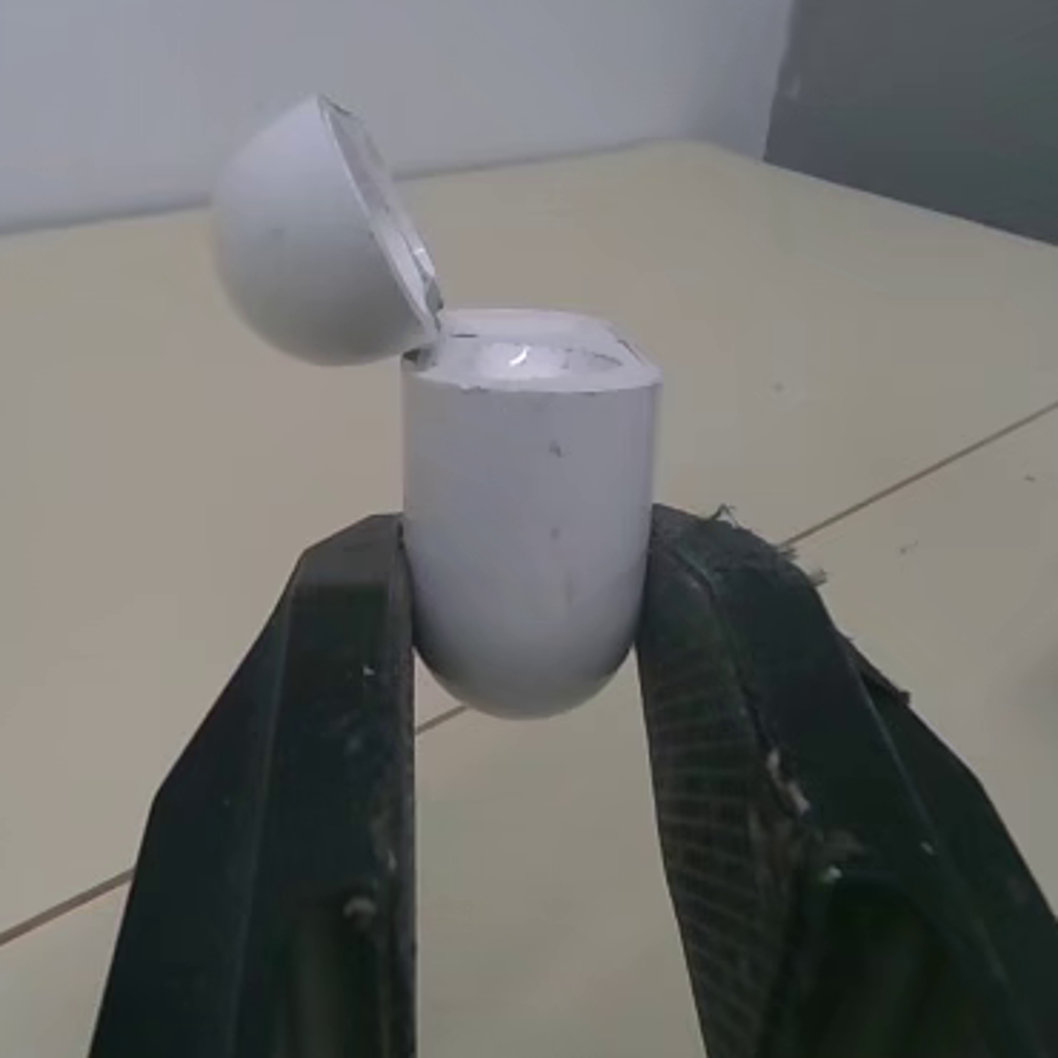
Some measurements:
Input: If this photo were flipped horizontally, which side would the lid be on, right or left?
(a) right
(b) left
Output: a
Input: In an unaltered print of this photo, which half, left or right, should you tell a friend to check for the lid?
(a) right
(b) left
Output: b
